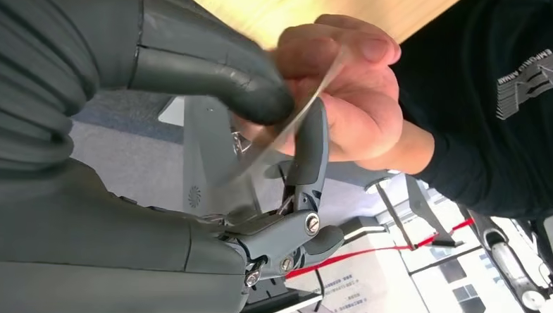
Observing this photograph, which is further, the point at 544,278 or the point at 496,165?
the point at 544,278

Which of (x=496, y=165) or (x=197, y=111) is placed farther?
(x=197, y=111)

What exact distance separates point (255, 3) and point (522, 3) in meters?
0.614

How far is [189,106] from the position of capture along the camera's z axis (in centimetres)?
154.0

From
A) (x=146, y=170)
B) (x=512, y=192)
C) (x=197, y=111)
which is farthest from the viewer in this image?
(x=146, y=170)

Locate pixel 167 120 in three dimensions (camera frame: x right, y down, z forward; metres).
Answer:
(-0.600, -0.199, 1.671)

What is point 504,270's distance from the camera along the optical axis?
60.73 inches

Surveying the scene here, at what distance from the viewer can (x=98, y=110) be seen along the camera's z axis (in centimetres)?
150.6

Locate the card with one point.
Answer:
[291,125]

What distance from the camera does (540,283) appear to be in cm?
148.0

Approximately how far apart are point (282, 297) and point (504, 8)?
3.597ft

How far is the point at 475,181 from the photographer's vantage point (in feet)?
1.906

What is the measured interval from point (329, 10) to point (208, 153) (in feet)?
3.607

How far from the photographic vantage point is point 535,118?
1.770 feet

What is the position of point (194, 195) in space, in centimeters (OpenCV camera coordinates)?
(-36.6, 17.6, 136.5)

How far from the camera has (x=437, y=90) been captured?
67.7 centimetres

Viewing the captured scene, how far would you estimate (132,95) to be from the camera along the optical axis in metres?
1.472

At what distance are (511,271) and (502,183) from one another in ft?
4.384
